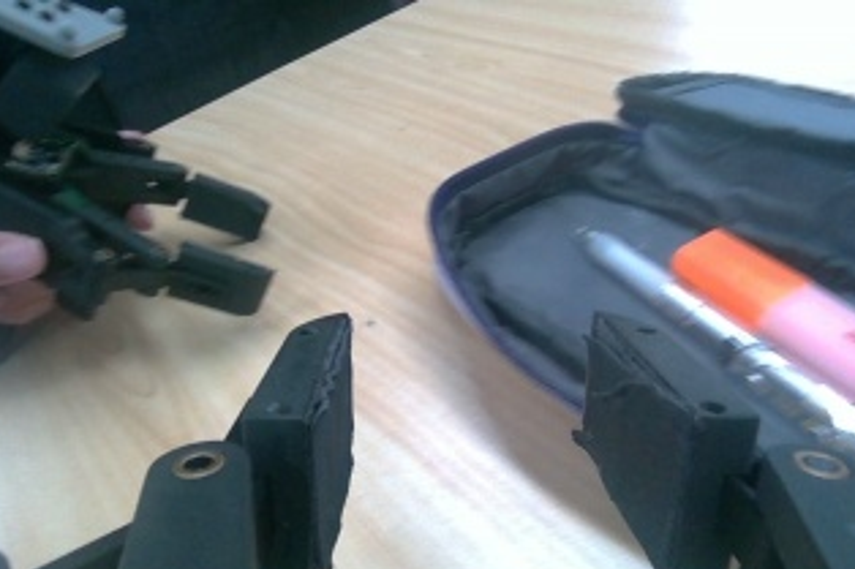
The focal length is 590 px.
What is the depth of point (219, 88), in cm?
116.2
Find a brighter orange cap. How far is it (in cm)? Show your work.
Location: (725, 268)
Edge pixels: (688, 244), (774, 301)
Apparent size = √((774 − 688)² + (301 − 244)²) = 103 px
Actual size ≈ 3.6 cm
Distance = focal length × actual size / apparent size = 590 × 3.6 / 103 = 20.6 cm
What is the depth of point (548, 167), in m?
0.267
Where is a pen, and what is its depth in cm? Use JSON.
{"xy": [845, 426], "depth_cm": 16.7}
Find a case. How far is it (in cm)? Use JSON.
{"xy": [848, 181], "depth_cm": 21.4}
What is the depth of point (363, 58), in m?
0.472
